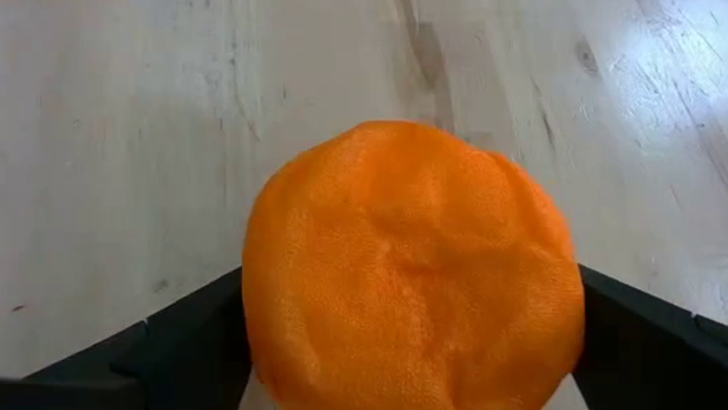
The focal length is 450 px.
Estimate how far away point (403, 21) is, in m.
0.174
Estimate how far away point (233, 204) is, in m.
0.137
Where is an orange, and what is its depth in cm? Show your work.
Location: (410, 288)
Endpoints: (242, 290), (583, 290)
Size in the image = 583 - 242 = 341 px
Real size: about 6.3 cm
Depth = focal length * real size / size in the image = 450 * 6.3 / 341 = 8.3 cm
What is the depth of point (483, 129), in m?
0.161
